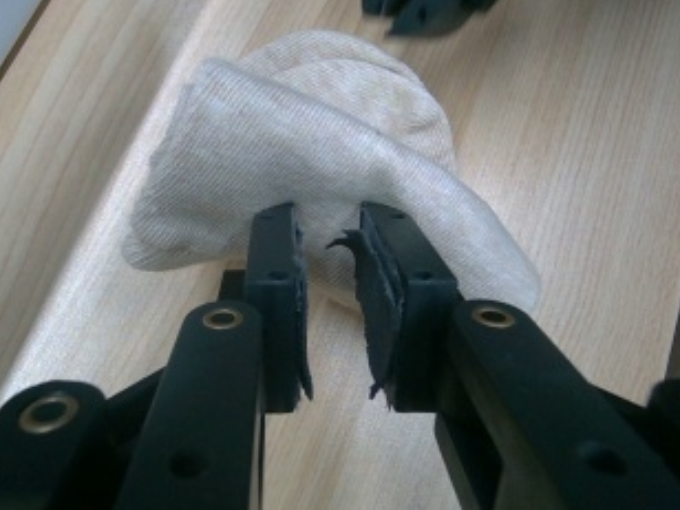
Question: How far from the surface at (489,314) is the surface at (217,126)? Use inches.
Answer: Just about 2 inches.

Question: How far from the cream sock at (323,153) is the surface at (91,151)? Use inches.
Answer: Just about 4 inches.

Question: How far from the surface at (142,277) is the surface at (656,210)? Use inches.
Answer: Just about 6 inches.

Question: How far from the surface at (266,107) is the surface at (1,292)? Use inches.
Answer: Just about 4 inches.

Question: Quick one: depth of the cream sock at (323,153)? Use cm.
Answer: Approximately 8 centimeters.

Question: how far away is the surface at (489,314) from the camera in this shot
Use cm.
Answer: It's 7 centimeters away.

